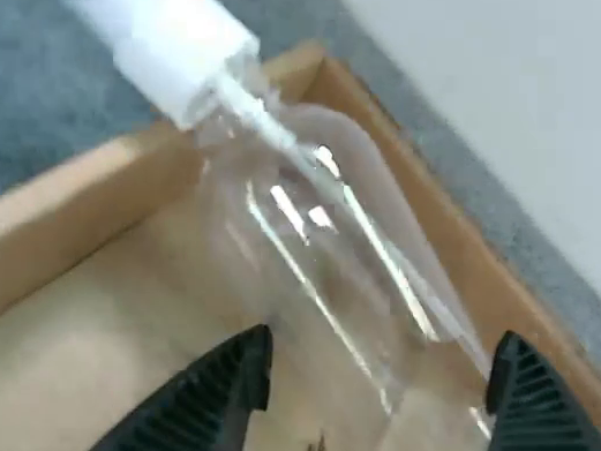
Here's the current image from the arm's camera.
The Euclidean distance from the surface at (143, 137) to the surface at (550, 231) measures 19.6 centimetres.
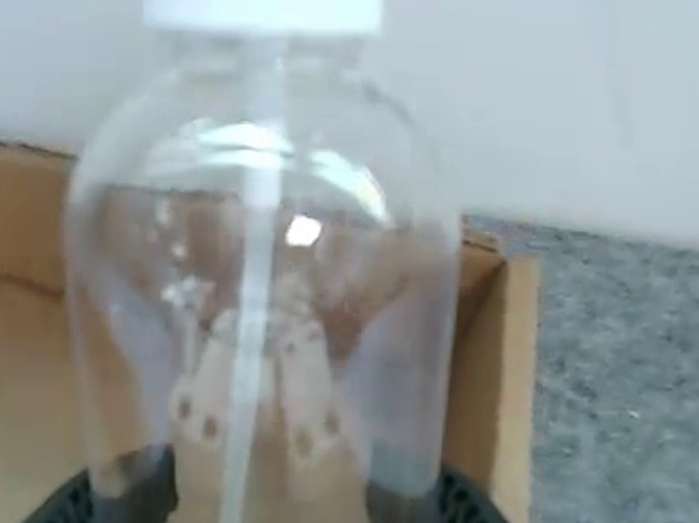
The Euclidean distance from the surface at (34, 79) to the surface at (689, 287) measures 19.7 centimetres.
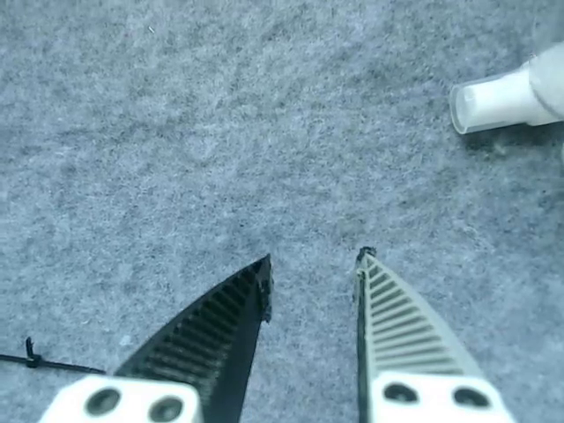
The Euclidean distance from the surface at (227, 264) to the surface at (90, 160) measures 7.9 centimetres.
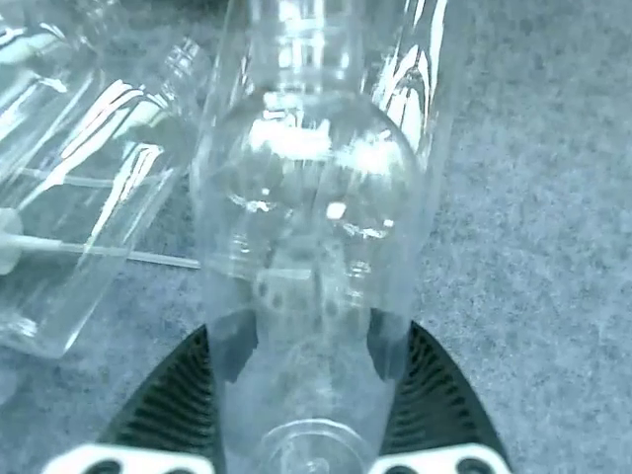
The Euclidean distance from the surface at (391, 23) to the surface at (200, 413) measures 16.4 centimetres.
